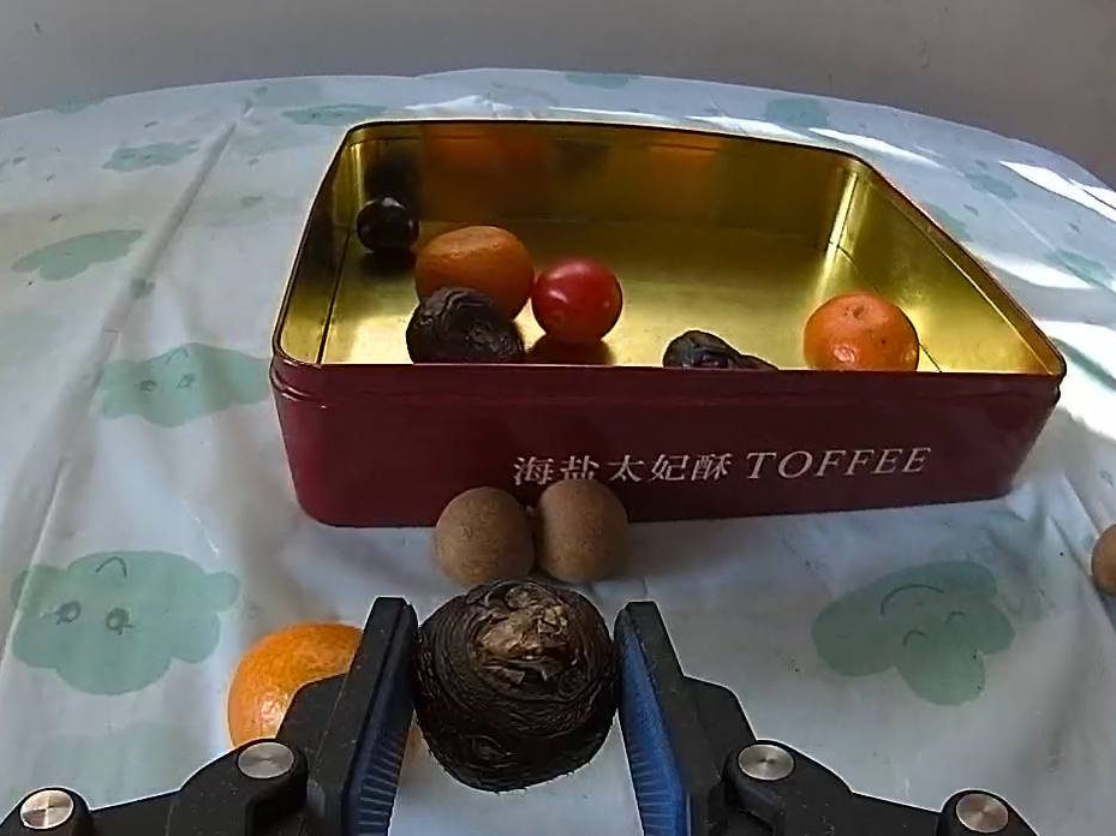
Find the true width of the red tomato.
About 0.030 m.
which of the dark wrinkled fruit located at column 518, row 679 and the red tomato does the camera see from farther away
The red tomato.
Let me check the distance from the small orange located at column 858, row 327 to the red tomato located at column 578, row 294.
About 0.094 m.
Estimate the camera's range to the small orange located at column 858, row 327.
About 0.223 m.
